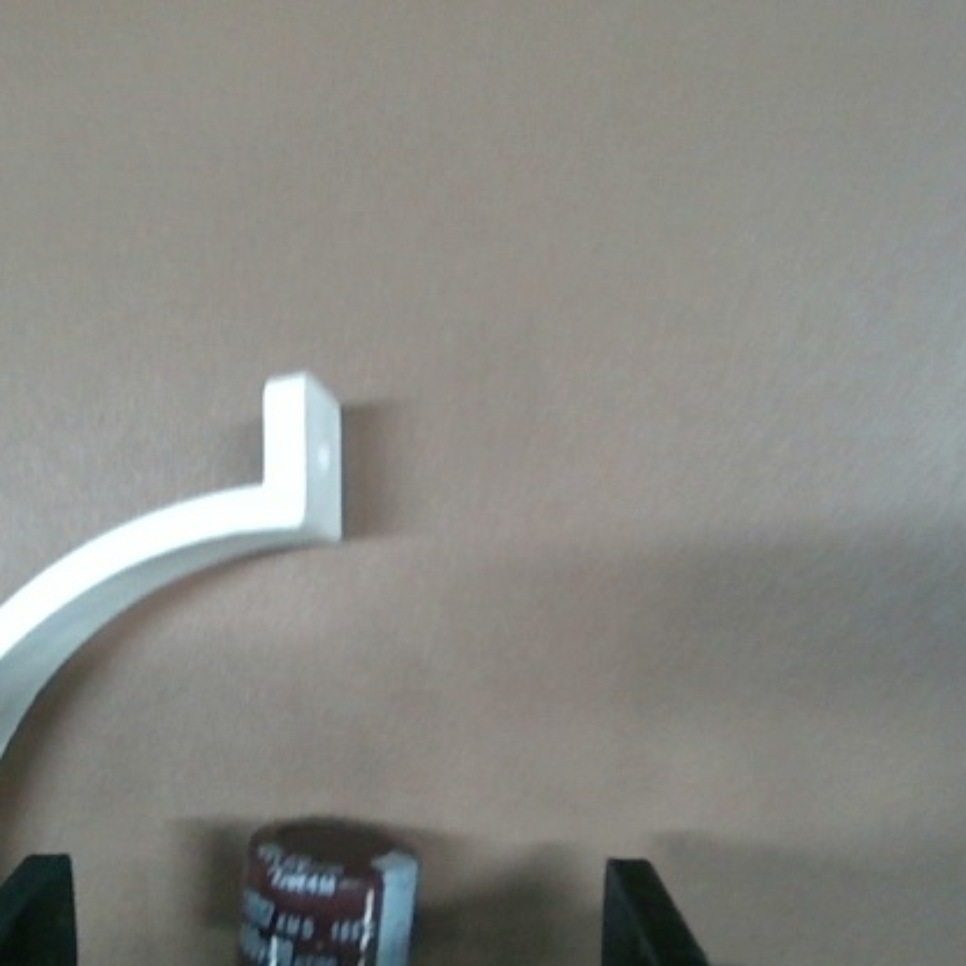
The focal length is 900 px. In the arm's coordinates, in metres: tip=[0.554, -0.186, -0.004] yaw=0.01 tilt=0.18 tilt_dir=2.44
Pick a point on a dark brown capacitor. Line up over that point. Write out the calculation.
Dark brown capacitor: at (319, 964)
Going straight down, the gripper lands at: (338, 907)
Offset right in the picture ≈ 0.001 m
Offset up in the picture ≈ -0.001 m
Picture right, in the arm's axes = (cos(yaw), sin(yaw)) = (cos(0.01), sin(0.01)) = (1.000, 0.010)
Picture up, in the arm's axes = (-sin(yaw), cos(yaw)) = (-0.010, 1.000)
Move = offset right × picture right + offset up × picture up = 0.001 × (1.000, 0.010) + (-0.001) × (-0.010, 1.000) = (0.001, -0.001) m
Goal = tip + move = (0.554, -0.186) + (0.001, -0.001) = (0.555, -0.187) m
Distance to move = √(0.001² + (-0.001)²) = 0.001 m
Lined up before the move (within 0.02 m)? 0.001 < 0.02, so yes
